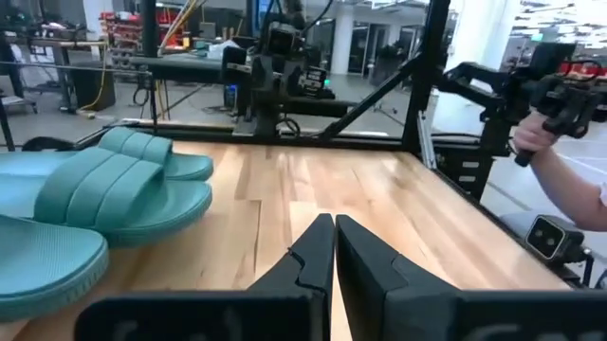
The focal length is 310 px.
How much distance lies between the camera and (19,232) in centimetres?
26.2

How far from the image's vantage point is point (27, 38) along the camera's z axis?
9.372 ft

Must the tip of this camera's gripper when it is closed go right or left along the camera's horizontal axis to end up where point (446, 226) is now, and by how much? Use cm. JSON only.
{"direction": "right", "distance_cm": 18.7}

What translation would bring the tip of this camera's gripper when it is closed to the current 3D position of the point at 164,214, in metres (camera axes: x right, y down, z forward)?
(-0.150, 0.021, 0.193)

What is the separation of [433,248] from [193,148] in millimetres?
481

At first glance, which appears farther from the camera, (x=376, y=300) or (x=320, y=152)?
(x=320, y=152)

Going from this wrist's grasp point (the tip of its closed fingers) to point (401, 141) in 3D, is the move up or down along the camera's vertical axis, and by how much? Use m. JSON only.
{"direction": "up", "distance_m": 0.095}

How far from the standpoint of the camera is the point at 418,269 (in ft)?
0.22

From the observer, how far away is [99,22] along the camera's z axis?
3413 millimetres

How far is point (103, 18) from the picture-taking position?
3418 mm

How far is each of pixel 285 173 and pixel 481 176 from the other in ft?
1.66

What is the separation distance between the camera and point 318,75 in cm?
57.9

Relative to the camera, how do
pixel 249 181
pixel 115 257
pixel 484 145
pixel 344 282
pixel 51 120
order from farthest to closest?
pixel 51 120 > pixel 484 145 > pixel 249 181 > pixel 115 257 > pixel 344 282

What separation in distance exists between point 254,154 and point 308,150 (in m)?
0.12

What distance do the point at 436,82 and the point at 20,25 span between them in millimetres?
3833

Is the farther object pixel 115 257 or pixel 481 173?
pixel 481 173

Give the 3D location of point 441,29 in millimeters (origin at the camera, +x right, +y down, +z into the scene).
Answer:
(288, -307, 649)

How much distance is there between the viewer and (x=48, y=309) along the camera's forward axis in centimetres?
20.8

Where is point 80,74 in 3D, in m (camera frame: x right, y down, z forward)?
(-2.211, -0.975, 2.969)

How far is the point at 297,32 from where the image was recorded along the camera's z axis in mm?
513

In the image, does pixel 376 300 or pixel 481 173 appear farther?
pixel 481 173

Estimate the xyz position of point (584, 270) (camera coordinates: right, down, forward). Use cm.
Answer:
(31.2, 10.8, 34.1)

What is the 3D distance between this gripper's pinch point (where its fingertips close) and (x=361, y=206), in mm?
364

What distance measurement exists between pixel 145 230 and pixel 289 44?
1.193 ft

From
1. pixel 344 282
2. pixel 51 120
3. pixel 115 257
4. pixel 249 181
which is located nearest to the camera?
pixel 344 282

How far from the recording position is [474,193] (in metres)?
0.76

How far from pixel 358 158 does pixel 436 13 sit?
1.136 ft
